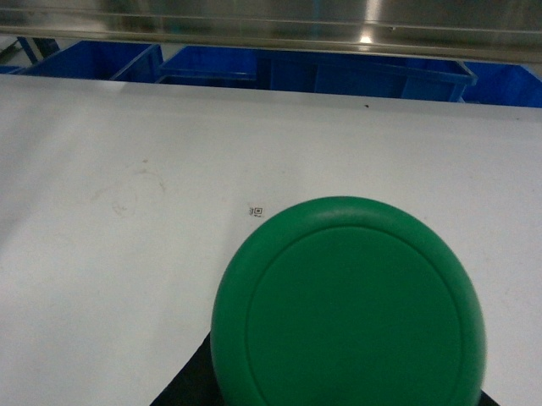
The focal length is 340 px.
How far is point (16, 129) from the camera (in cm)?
45.8
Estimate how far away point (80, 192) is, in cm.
38.1
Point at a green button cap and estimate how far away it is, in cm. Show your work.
Position in the image: (347, 306)
Edges: (215, 301), (477, 301)
Size in the image = 477 − 215 = 262 px
True size ≈ 5.5 cm
Distance from the camera = focal length × true size ÷ size in the image = 340 × 5.5 ÷ 262 = 7.1 cm
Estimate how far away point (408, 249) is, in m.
0.067
